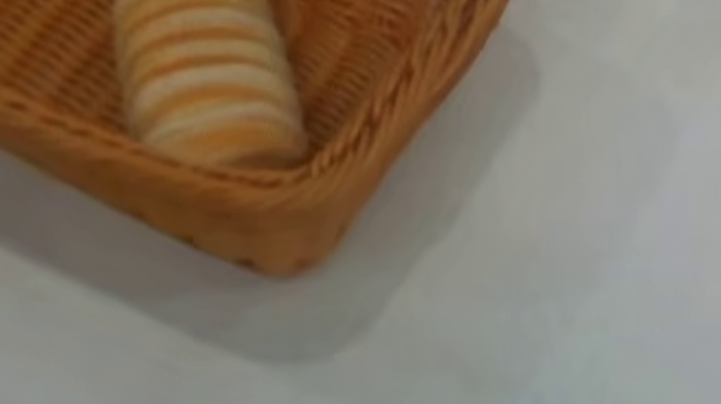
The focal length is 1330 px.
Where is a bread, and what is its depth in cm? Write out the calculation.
Location: (198, 49)
Edges: (120, 70), (282, 39)
Size in pixels = √((282 − 120)² + (70 − 39)²) = 165 px
Physical size ≈ 6.2 cm
Distance = focal length × physical size / size in pixels = 1330 × 6.2 / 165 = 50.0 cm
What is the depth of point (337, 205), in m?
0.435
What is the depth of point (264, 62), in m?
0.490
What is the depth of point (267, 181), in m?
0.418
